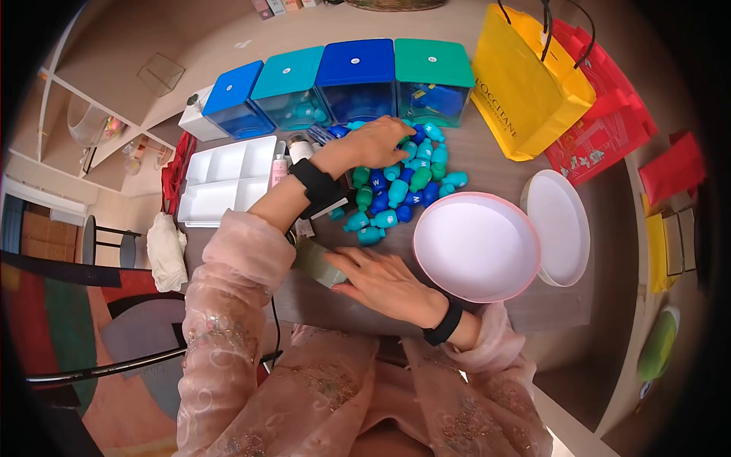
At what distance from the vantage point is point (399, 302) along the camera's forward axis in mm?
264

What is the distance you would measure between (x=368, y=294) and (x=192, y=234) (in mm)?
433

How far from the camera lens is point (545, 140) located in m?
0.250

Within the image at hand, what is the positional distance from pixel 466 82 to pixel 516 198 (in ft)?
0.706

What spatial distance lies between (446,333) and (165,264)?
56.1 centimetres

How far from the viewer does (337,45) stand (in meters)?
0.306

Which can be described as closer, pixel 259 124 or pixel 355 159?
pixel 355 159

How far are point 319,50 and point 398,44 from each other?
13.9 cm

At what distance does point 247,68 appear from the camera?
0.337 m

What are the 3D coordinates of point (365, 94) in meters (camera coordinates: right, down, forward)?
(0.019, -0.285, 0.404)

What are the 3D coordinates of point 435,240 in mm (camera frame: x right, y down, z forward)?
(126, 3, 359)

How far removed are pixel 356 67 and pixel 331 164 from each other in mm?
191

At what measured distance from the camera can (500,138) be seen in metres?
0.346

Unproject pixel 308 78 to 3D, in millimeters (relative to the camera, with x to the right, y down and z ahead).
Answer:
(-75, -255, 305)

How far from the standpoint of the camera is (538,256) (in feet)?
0.893

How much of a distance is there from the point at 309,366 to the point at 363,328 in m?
0.157

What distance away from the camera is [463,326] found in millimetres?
274

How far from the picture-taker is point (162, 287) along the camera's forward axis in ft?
1.249

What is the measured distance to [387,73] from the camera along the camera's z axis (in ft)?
0.918
